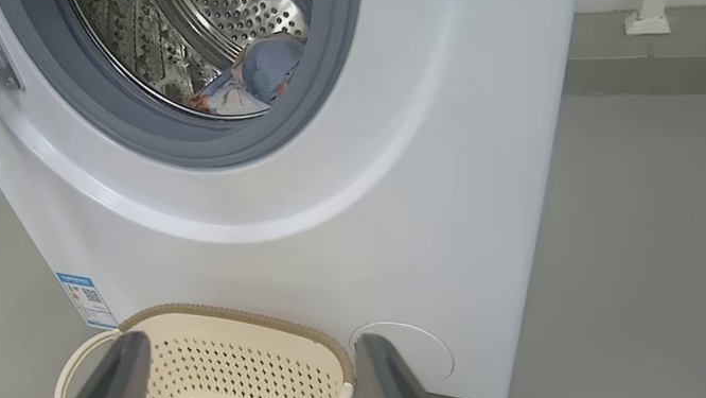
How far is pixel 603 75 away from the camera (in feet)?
3.22

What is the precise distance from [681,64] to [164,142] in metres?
0.84

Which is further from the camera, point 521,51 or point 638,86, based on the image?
point 638,86

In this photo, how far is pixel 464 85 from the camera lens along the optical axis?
35.6cm

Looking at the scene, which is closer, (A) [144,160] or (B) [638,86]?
(A) [144,160]

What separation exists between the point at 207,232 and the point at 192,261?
1.75 inches

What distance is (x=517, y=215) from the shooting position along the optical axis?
40.0cm

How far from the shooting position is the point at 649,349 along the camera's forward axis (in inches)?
23.14

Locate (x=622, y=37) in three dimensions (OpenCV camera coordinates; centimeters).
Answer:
(44.4, -26.8, 102.3)

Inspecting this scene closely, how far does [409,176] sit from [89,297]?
0.47 metres

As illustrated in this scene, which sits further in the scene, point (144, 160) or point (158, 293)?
point (158, 293)

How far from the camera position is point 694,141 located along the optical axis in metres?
0.87

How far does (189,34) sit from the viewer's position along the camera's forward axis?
0.62m

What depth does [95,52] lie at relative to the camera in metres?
0.49

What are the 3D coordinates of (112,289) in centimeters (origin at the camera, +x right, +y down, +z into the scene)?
(-30.1, 11.1, 59.9)

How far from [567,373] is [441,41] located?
38.5 centimetres

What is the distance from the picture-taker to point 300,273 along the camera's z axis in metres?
0.49
